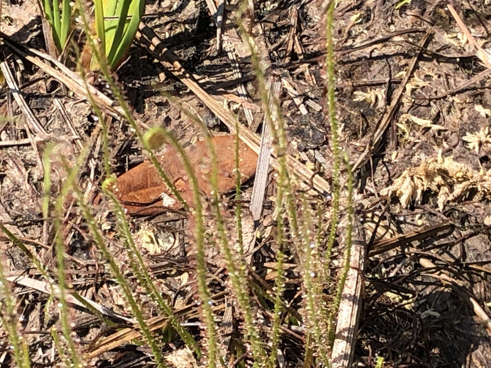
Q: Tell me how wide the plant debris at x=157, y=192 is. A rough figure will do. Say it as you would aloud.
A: twenty-five millimetres
